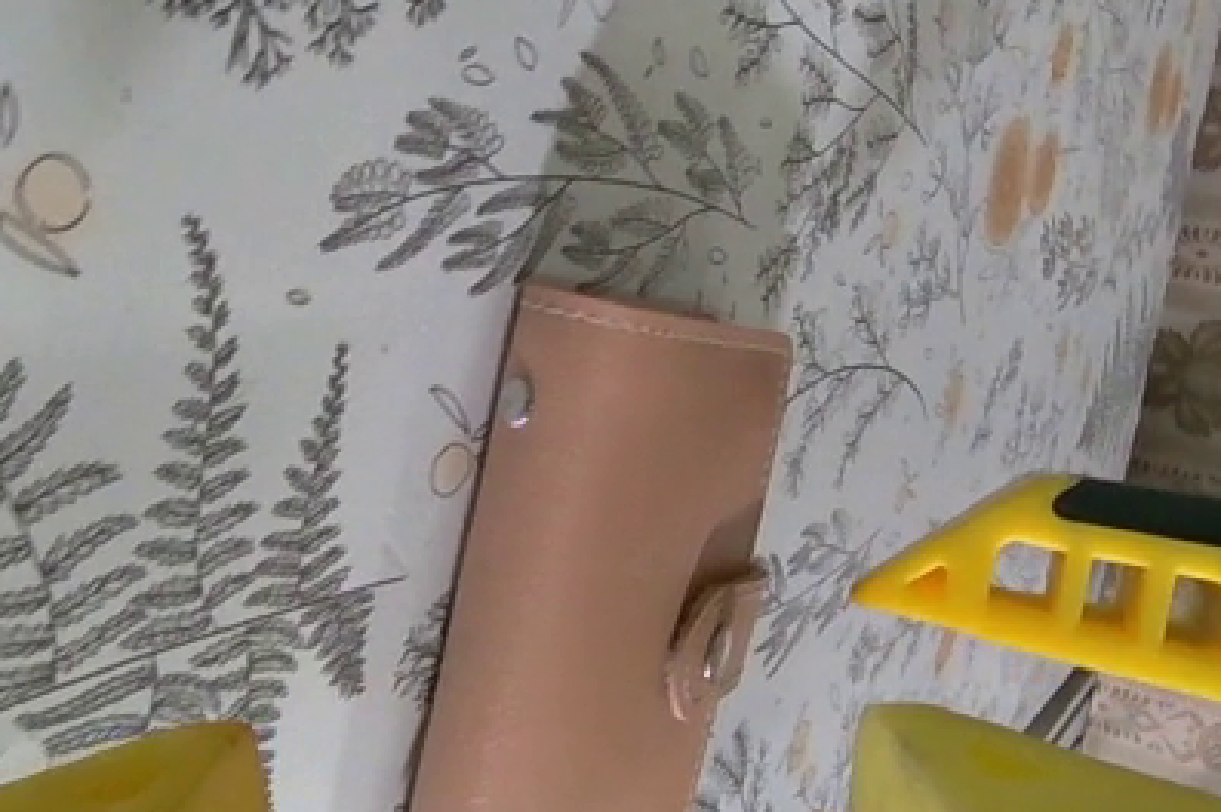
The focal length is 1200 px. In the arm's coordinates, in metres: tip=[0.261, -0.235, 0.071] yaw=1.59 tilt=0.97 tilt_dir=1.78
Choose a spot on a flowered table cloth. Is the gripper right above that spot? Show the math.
Flowered table cloth: pixel (106, 10)
Where the gripper would land: (113, 576)
Gap right in the picture ≈ 0.006 m
Gap up in the picture ≈ 0.057 m
Picture right, in the arm's axes = (cos(yaw), sin(yaw)) = (cos(1.59), sin(1.59)) = (-0.019, 1.000)
Picture up, in the arm's axes = (-sin(yaw), cos(yaw)) = (-1.000, -0.019)
Move = gap right * picture right + gap up * picture up = 0.006 * (-0.019, 1.000) + 0.057 * (-1.000, -0.019) = (-0.057, 0.005) m
New position = tip + move = (0.261, -0.235) + (-0.057, 0.005) = (0.204, -0.230) m
Length of the move = sqrt((-0.057)^2 + 0.005^2) = 0.057 m
Lined up (within 0.02 m)? 0.057 >= 0.02, so no
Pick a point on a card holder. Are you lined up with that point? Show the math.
Card holder: pixel (610, 585)
Where the gripper would land: (113, 576)
Gap right in the picture ≈ 0.063 m
Gap up in the picture ≈ -0.023 m
Picture right, in the arm's axes = (cos(yaw), sin(yaw)) = (cos(1.59), sin(1.59)) = (-0.019, 1.000)
Picture up, in the arm's axes = (-sin(yaw), cos(yaw)) = (-1.000, -0.019)
Move = gap right * picture right + gap up * picture up = 0.063 * (-0.019, 1.000) + (-0.023) * (-1.000, -0.019) = (0.022, 0.063) m
New position = tip + move = (0.261, -0.235) + (0.022, 0.063) = (0.283, -0.172) m
Length of the move = sqrt(0.022^2 + 0.063^2) = 0.067 m
Lined up (within 0.02 m)? 0.067 >= 0.02, so no
